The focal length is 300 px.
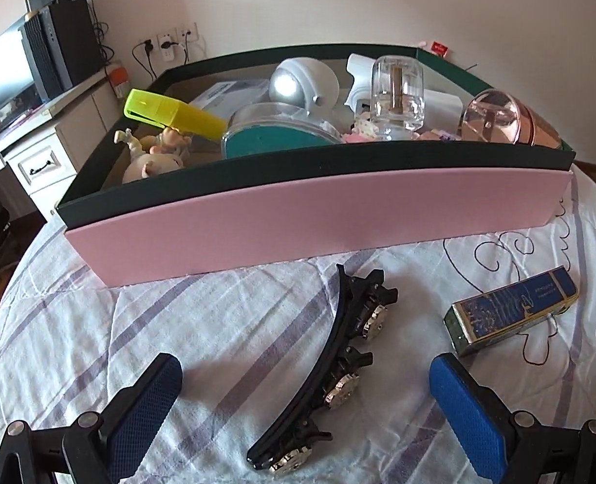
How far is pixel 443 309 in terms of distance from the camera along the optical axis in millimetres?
120

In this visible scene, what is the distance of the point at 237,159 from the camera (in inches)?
4.20

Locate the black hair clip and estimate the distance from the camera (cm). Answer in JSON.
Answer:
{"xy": [329, 377], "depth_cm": 9.7}

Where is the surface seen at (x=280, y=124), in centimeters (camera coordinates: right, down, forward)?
(-0.8, -5.5, 13.4)

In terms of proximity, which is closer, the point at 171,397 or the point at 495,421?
the point at 495,421

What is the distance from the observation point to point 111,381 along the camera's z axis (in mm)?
104

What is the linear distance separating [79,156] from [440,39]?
1.521m

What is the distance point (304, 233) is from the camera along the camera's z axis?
0.134 meters

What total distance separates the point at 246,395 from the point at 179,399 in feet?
0.091

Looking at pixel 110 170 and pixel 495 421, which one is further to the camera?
pixel 110 170

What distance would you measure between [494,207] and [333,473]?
146 millimetres

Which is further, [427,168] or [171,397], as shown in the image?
[427,168]

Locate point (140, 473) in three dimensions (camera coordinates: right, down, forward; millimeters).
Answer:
(-62, 87, 77)

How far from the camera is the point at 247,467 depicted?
0.082m

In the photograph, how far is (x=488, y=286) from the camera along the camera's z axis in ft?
0.411

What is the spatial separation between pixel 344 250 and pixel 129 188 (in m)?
0.102

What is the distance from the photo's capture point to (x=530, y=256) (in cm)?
13.5

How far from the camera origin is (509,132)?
117mm
